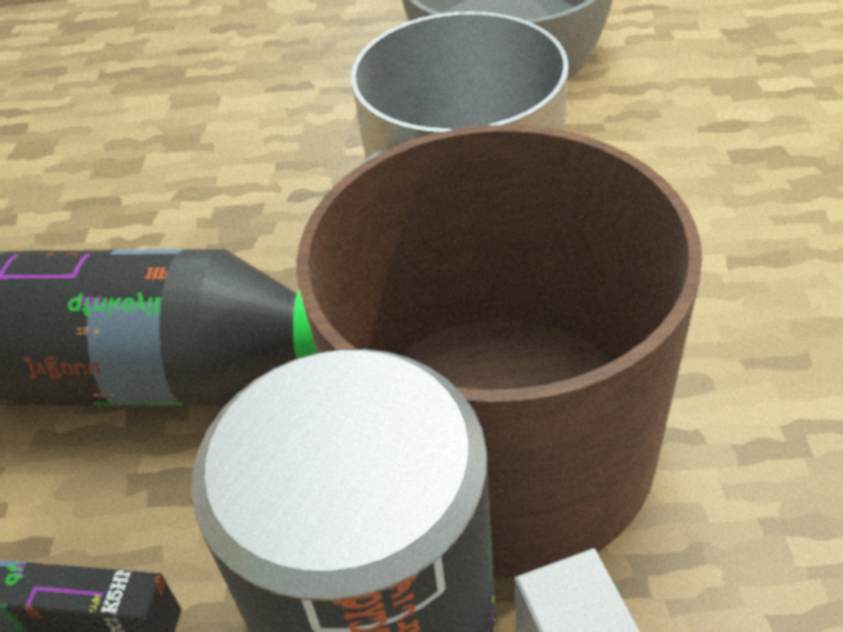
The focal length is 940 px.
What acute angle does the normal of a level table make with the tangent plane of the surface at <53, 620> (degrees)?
about 0 deg

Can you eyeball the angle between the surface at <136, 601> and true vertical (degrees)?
about 90 deg

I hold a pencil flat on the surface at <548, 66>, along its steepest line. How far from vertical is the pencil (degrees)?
about 1 deg

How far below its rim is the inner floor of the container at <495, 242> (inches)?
about 3.6 inches

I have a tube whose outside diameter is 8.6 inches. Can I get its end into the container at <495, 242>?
no

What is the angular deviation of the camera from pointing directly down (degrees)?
about 44 deg

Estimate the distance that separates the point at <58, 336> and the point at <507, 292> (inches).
about 6.7 inches

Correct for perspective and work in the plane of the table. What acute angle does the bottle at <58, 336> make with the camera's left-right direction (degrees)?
about 4 deg

